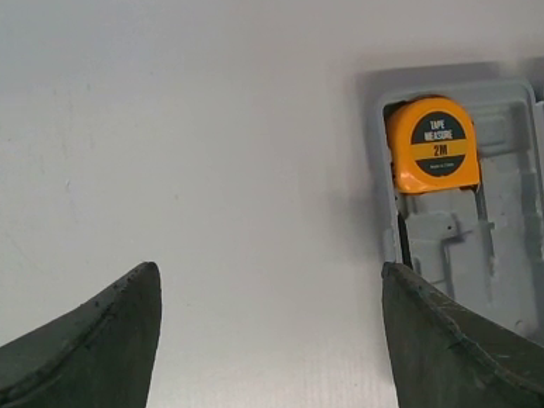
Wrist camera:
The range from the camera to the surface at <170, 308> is 0.317 m.
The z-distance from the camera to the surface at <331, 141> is 0.347 m.
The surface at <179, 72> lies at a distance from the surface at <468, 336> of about 0.264 m.
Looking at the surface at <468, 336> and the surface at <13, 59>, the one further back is the surface at <13, 59>.
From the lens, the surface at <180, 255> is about 0.319 m away.
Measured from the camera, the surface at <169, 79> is 0.318 m away.
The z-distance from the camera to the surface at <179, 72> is 0.320 m.
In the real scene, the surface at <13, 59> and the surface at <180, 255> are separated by 0.140 m, point to point.
